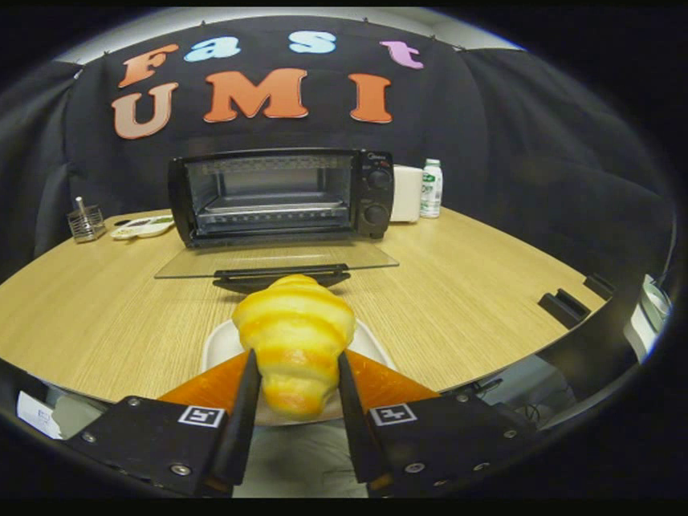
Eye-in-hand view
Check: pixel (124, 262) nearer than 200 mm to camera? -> no
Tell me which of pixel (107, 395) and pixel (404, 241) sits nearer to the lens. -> Looks like pixel (107, 395).
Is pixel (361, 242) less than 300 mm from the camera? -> no
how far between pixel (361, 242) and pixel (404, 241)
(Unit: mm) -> They're about 96 mm apart.
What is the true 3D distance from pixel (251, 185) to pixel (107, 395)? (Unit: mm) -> 520 mm or so.
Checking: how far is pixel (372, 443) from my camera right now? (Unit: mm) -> I'd say 58 mm.
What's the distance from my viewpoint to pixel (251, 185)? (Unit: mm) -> 520 mm or so.
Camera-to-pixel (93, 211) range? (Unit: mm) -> I'd estimate 440 mm.
